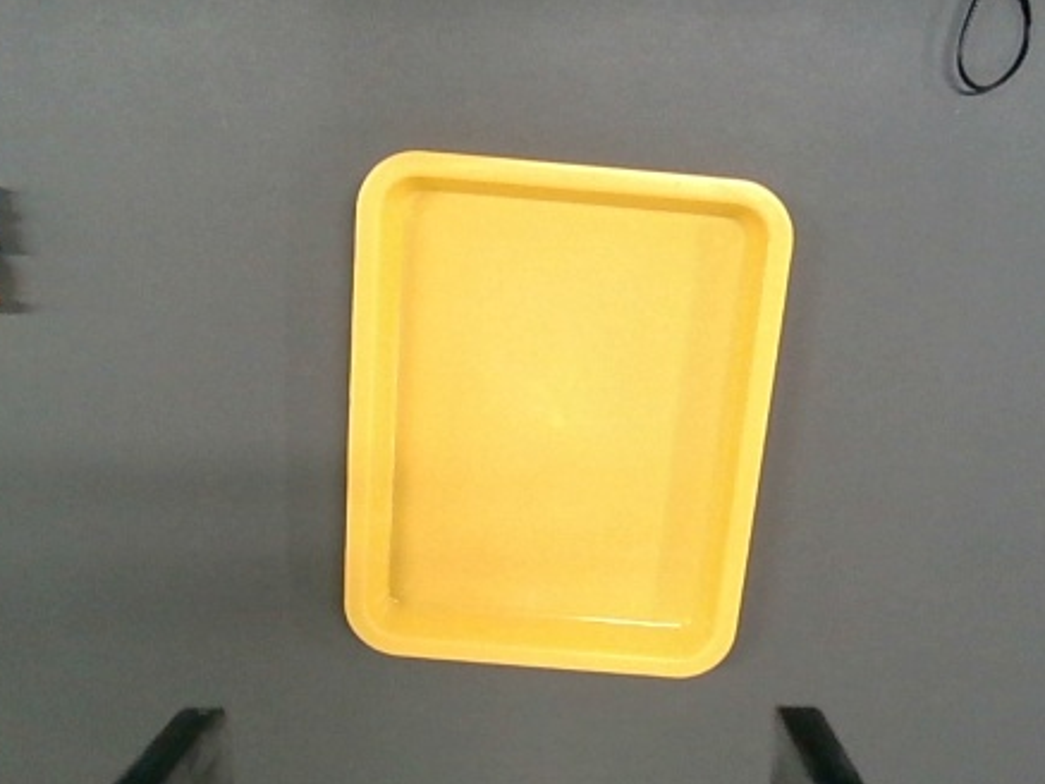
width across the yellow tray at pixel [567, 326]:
26.5 cm
